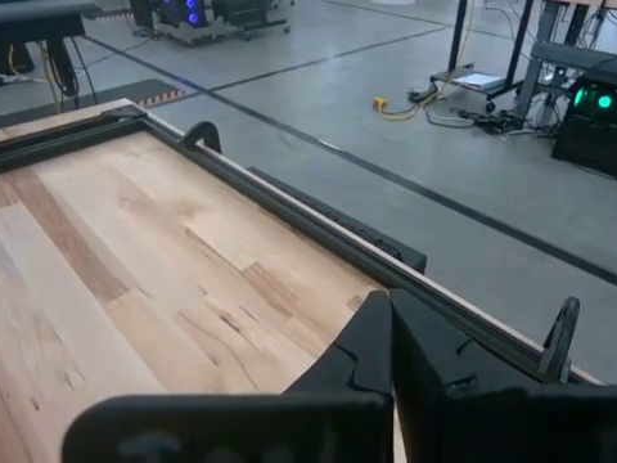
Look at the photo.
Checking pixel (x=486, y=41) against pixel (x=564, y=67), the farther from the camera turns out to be pixel (x=486, y=41).
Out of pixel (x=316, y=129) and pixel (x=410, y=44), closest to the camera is pixel (x=316, y=129).
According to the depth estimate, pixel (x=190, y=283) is 46 cm from the camera.
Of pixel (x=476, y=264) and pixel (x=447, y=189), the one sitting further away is pixel (x=447, y=189).
